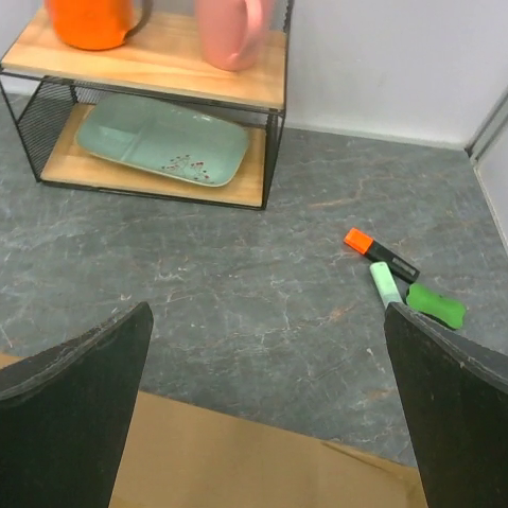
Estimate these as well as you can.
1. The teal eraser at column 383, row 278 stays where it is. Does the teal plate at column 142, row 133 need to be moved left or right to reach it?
right
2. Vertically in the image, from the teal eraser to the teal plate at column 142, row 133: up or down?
up
